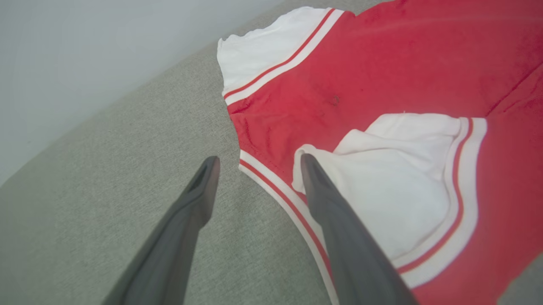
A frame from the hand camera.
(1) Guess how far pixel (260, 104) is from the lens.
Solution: Pixel (260, 104) sits about 20.2 cm away.
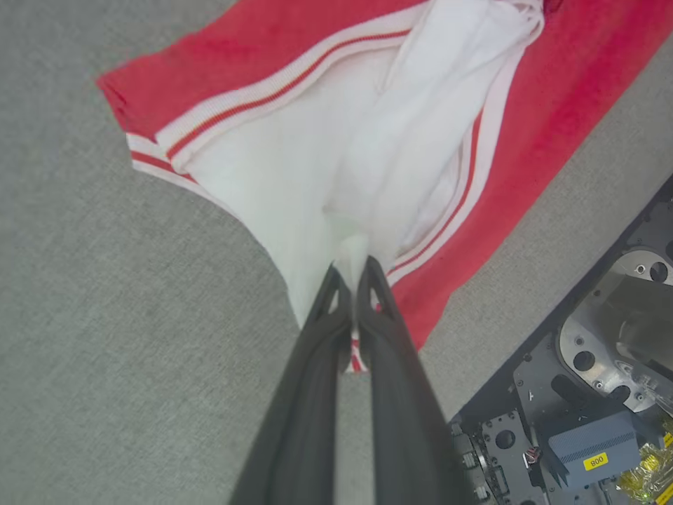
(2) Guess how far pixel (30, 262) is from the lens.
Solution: Pixel (30, 262) sits about 18.1 cm away.
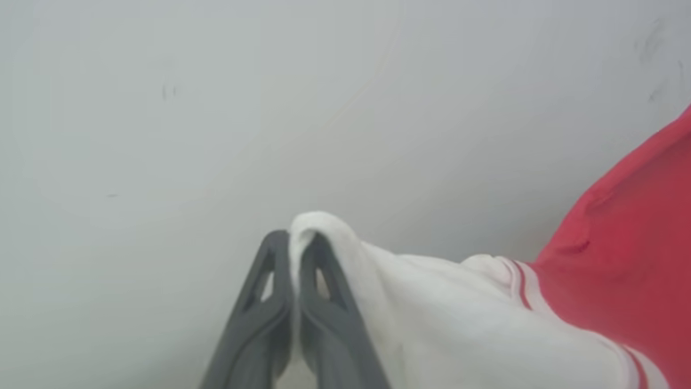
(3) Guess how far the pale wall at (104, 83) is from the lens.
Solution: The pale wall at (104, 83) sits about 45.9 cm away.
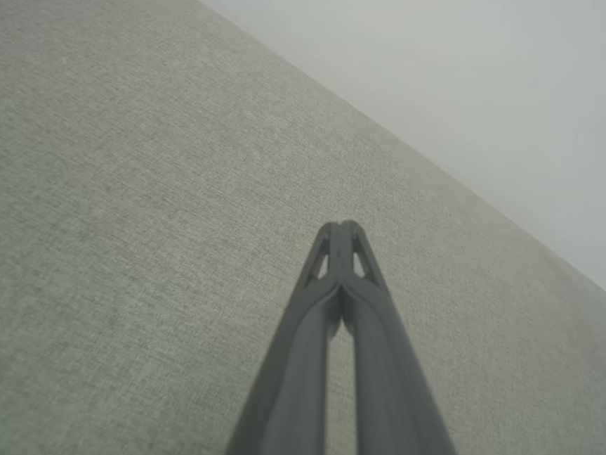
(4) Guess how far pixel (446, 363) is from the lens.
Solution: Pixel (446, 363) sits about 23.6 cm away.
